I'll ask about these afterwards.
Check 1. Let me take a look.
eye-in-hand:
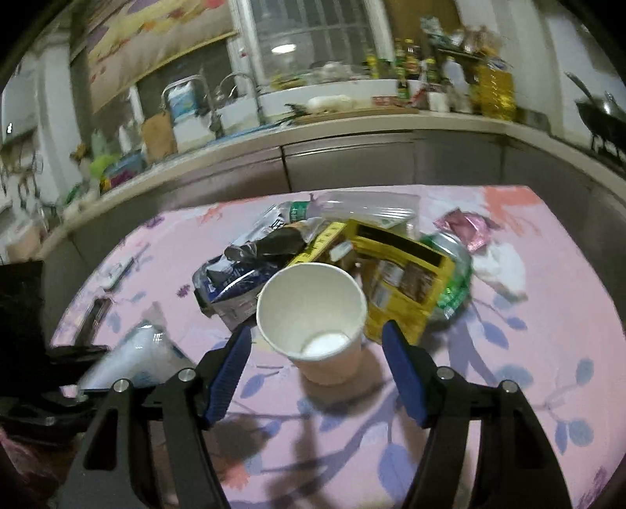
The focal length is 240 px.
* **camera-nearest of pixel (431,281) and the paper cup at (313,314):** Pixel (431,281)
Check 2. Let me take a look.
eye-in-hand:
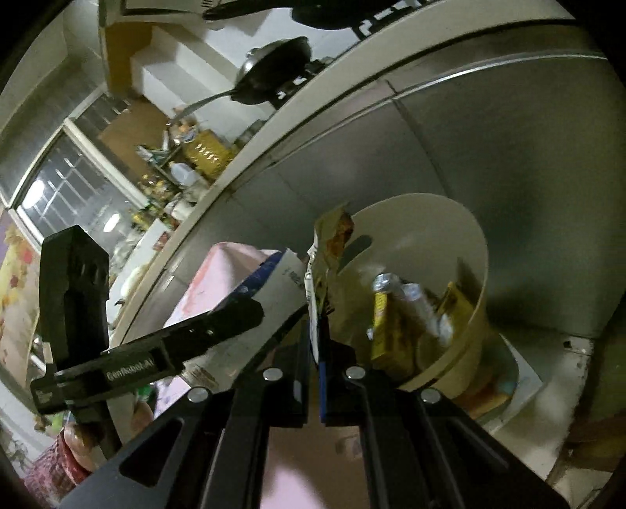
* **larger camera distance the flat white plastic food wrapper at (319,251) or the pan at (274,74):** The pan
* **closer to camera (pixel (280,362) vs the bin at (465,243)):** Pixel (280,362)
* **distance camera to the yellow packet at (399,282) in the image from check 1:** 16.3 centimetres
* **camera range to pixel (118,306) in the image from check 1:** 32.0 centimetres
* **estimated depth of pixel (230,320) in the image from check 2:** 13.0 centimetres
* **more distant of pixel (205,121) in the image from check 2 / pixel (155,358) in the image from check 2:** Pixel (205,121) in the image from check 2
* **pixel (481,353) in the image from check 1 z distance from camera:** 16.3 centimetres
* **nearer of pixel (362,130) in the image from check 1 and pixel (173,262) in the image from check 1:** Pixel (173,262) in the image from check 1
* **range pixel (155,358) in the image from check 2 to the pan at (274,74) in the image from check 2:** 68.6 centimetres
